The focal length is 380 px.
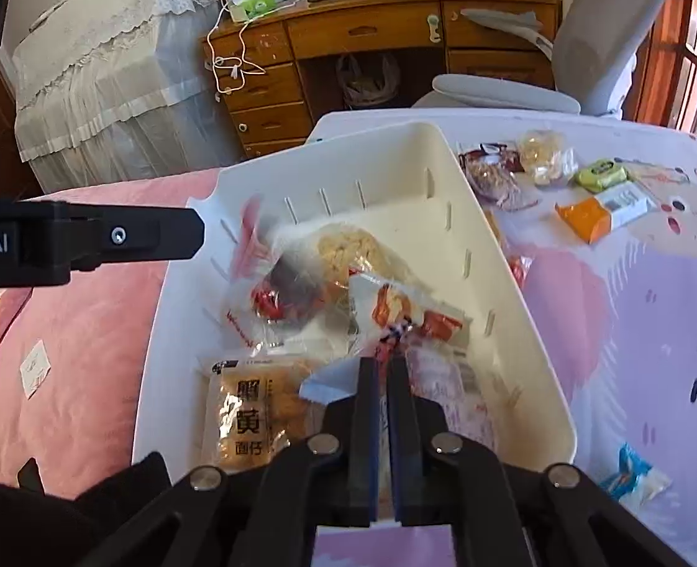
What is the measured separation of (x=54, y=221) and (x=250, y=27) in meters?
1.27

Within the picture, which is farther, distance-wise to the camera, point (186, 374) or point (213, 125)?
point (213, 125)

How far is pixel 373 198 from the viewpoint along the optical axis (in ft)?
1.30

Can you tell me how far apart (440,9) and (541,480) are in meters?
1.17

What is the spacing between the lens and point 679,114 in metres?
0.60

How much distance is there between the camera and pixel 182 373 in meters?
0.27

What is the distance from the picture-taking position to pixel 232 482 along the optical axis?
0.07 m

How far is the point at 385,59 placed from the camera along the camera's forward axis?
1347 millimetres

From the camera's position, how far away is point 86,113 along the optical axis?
128.7cm

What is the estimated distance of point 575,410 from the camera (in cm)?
22.8

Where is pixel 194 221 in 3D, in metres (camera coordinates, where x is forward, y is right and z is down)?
(0.136, -0.059, -0.023)

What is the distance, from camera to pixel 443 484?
0.07 meters

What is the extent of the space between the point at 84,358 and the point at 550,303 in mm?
699

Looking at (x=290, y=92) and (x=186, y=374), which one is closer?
(x=186, y=374)

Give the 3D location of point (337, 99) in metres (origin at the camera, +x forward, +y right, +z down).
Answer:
(1.465, -0.059, -0.766)

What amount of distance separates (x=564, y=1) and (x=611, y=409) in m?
1.08

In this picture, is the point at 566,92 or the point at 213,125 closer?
the point at 566,92

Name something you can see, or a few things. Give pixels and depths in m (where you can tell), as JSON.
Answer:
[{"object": "green pack", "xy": [602, 174], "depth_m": 0.335}, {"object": "orange pack", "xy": [596, 213], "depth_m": 0.306}, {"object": "red-edged clear bag", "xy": [310, 268]}, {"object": "blue-white pack", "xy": [637, 481], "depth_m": 0.179}, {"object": "yellow snack pack", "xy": [248, 419], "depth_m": 0.238}, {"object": "white bin", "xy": [504, 279], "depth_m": 0.220}]
